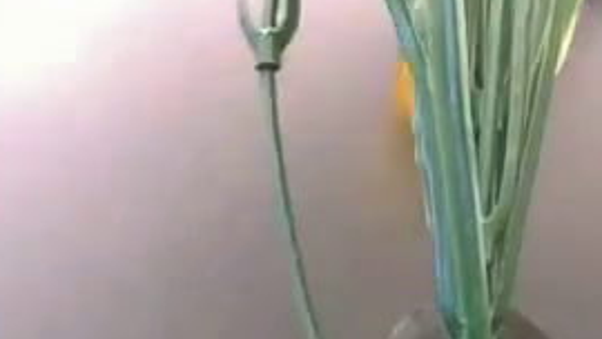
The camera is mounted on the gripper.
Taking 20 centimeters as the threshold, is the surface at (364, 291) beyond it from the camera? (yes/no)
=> Yes.
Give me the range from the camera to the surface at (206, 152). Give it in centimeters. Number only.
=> 34.4
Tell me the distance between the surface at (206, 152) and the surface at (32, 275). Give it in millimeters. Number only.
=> 95
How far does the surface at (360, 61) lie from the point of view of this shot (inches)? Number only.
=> 16.3
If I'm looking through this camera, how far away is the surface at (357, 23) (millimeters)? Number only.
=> 443
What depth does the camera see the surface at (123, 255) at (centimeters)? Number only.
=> 29.5
